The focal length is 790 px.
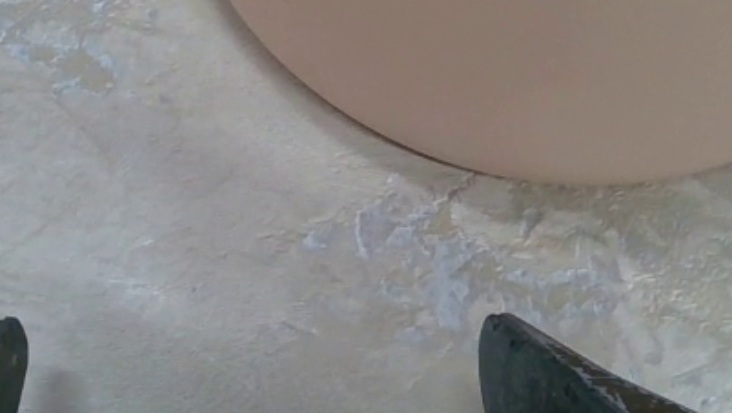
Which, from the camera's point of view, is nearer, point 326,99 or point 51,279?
point 51,279

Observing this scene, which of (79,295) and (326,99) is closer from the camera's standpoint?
(79,295)

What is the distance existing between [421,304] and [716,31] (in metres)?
0.089

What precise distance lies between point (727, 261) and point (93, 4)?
0.186 metres

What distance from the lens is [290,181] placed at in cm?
20.2

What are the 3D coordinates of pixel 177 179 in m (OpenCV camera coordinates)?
(-0.048, -0.007, 0.197)

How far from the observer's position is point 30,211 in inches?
7.30

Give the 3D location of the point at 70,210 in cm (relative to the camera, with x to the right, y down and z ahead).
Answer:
(-7.3, 0.1, 18.8)

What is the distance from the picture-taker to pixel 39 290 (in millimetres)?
178

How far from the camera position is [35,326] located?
174mm

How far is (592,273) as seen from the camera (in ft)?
0.676

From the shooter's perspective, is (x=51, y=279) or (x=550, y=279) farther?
(x=550, y=279)

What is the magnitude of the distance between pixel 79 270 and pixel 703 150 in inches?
5.90

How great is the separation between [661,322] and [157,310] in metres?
0.124

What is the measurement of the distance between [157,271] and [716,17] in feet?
0.420

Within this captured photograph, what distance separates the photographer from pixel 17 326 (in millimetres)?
139

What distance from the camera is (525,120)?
6.88 inches

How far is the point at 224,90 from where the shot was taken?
0.211 metres

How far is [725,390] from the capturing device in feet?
0.650

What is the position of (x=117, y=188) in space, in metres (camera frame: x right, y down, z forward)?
(-0.063, -0.005, 0.193)
